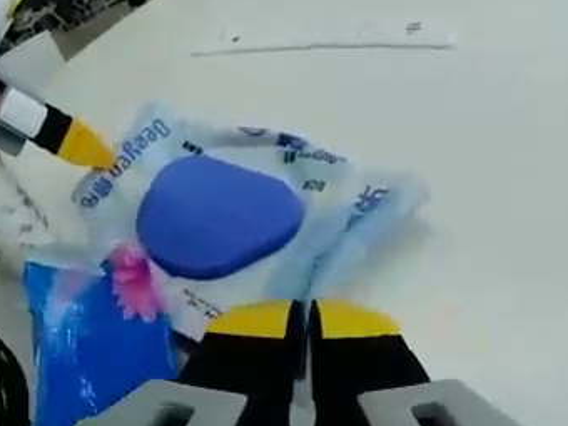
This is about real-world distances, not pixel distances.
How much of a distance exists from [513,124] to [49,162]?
1.395 feet

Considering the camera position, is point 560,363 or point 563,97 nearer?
point 560,363

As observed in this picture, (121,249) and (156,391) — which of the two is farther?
(121,249)

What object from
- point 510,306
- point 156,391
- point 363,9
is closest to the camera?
point 156,391

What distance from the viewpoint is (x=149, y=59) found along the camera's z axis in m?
0.42

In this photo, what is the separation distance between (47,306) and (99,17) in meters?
5.50

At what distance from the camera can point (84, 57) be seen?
580 millimetres

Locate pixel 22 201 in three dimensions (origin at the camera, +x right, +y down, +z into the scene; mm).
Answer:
(-187, 2, 202)

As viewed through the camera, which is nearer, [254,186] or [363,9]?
[254,186]

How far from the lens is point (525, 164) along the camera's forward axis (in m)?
0.16

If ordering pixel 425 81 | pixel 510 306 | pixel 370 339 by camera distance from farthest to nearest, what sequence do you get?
pixel 425 81 > pixel 510 306 > pixel 370 339

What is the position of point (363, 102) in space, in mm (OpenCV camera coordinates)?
(54, -74, 228)

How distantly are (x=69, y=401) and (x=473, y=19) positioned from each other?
402 millimetres

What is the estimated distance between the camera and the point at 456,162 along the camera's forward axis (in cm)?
17.2

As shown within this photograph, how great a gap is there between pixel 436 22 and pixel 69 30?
6.07 meters

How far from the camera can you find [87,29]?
4.13 m

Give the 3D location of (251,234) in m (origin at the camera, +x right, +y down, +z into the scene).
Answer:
(-0.015, 0.010, 0.161)

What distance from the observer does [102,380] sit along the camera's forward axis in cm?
12.6

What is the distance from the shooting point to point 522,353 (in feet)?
0.35

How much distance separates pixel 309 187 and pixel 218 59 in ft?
0.82

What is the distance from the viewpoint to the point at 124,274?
0.16 m

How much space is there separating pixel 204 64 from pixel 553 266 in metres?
0.36

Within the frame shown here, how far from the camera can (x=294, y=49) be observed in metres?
0.31
